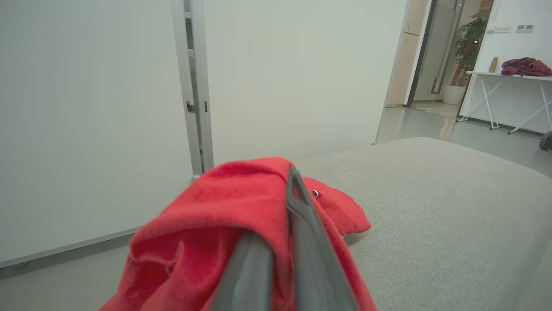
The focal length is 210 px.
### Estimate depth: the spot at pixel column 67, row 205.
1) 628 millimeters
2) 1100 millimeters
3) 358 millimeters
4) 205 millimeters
1

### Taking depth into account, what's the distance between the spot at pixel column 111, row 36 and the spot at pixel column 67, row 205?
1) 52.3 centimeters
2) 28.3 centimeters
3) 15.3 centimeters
1

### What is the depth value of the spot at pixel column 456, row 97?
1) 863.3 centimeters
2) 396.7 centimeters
2

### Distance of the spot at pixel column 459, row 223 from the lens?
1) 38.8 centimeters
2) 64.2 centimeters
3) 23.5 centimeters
1

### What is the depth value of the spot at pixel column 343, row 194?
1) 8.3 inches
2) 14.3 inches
2

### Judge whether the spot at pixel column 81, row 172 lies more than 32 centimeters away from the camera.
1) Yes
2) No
1

